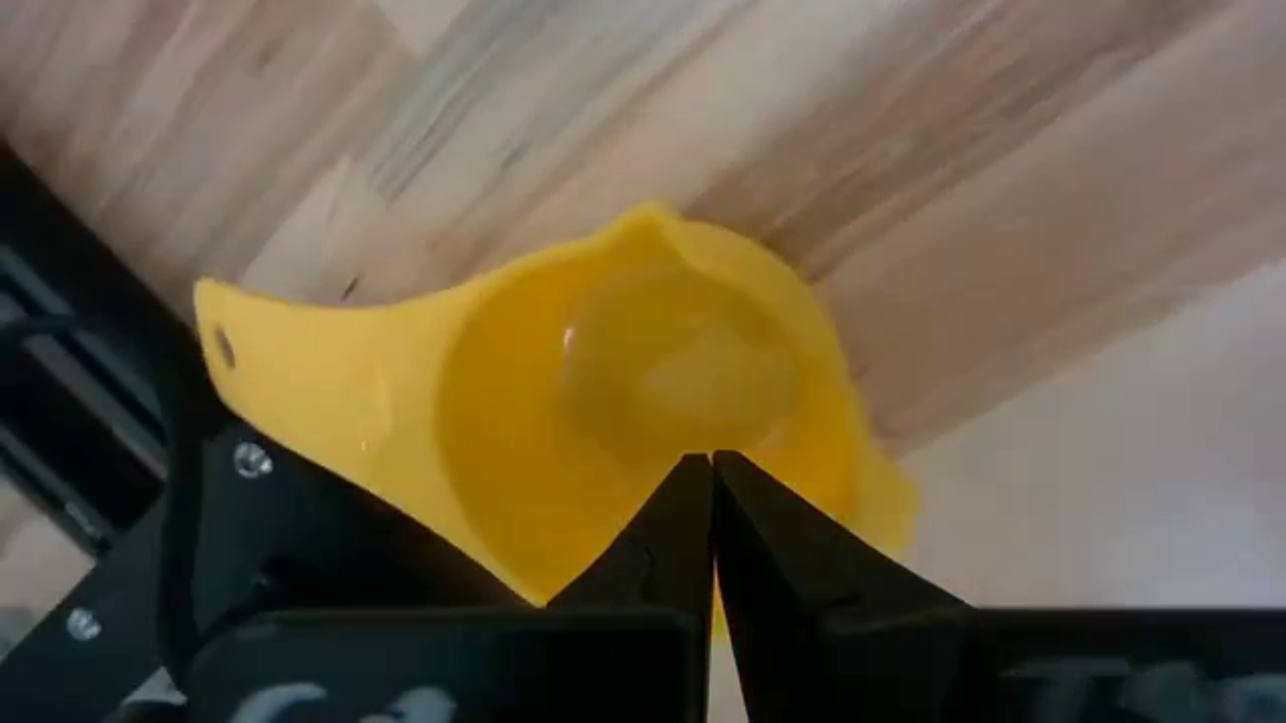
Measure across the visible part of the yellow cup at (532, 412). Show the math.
Physical size: about 11.4 cm
Edge pixels: (292, 447), (845, 368)
Size in pixels = sqrt((845 - 292)^2 + (447 - 368)^2) = 559 px
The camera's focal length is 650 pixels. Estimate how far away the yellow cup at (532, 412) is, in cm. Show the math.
Depth = focal length * physical size / size in pixels = 650 * 11.4 / 559 = 13.3 cm
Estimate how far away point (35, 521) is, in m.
0.226
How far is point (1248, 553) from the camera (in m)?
0.137
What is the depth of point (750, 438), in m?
0.145
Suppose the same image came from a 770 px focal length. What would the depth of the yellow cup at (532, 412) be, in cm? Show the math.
Depth = focal length * physical size / size in pixels = 770 * 11.4 / 559 = 15.7 cm
